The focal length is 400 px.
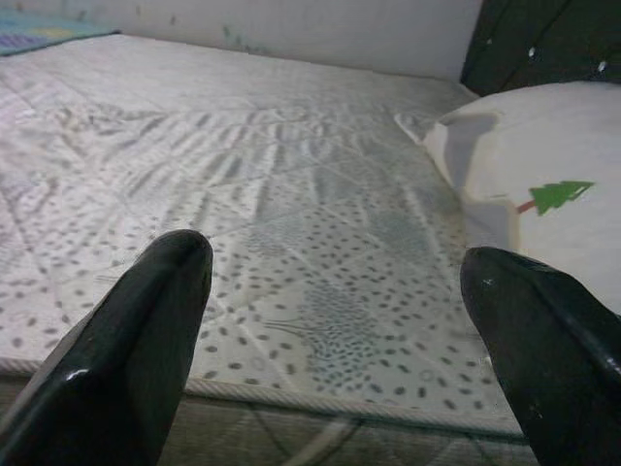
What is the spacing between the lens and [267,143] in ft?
2.21

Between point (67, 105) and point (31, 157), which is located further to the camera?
point (67, 105)

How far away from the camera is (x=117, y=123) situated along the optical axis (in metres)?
0.66

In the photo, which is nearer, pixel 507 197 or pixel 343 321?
pixel 343 321

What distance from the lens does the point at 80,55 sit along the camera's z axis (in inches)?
40.91

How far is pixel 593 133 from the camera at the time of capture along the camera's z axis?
0.37 m

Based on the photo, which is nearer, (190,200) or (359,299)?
(359,299)

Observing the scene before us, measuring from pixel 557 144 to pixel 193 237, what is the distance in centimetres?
41.1

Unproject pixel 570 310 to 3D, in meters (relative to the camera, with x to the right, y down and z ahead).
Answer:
(0.044, 0.013, 0.068)

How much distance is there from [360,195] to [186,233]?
467mm

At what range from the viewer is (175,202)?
464 mm

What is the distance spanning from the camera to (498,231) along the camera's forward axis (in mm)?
407

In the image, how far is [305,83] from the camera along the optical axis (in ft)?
3.68

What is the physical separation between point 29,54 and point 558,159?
3.832 ft

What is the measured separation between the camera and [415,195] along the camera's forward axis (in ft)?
1.92

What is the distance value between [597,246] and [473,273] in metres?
0.26

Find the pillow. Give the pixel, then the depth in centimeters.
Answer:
(543, 175), 38.1 centimeters

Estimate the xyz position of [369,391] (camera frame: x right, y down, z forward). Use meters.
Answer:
(0.039, 0.112, 0.280)
